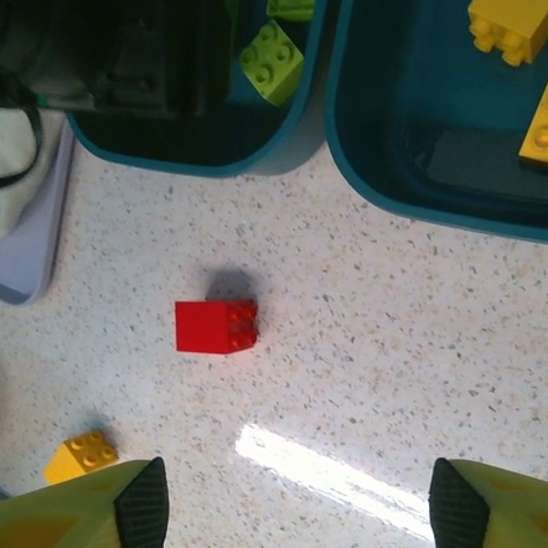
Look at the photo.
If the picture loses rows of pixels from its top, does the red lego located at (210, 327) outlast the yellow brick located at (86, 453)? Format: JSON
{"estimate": "no"}
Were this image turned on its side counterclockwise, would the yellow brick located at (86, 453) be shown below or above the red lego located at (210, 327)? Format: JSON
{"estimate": "below"}
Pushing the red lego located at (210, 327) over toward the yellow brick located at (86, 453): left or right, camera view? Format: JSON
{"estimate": "left"}
